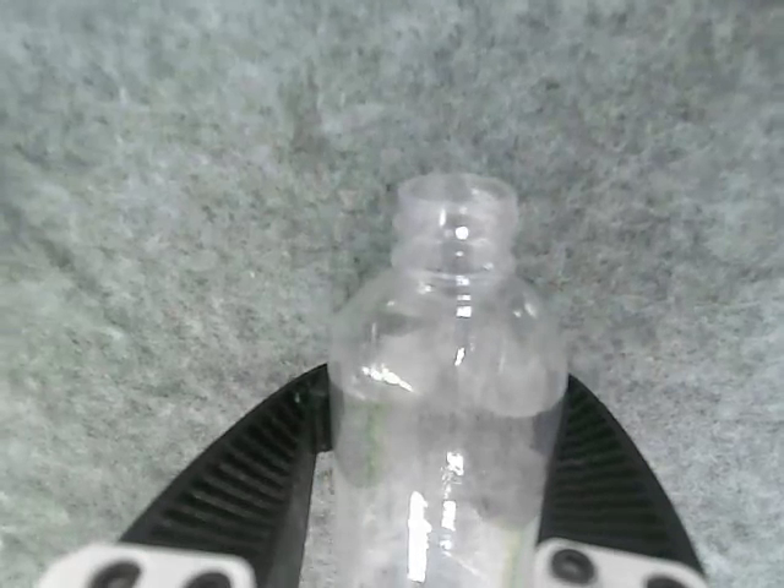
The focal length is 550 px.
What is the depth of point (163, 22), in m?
0.098
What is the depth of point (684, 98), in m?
0.099
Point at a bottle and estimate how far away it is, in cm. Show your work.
Pixel: (447, 358)
Edge pixels: (331, 380), (566, 380)
Span in the image = 566 − 331 = 235 px
Physical span ≈ 5.0 cm
Distance from the camera = focal length × physical span / span in the image = 550 × 5.0 / 235 = 11.7 cm
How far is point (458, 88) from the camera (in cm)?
10.0
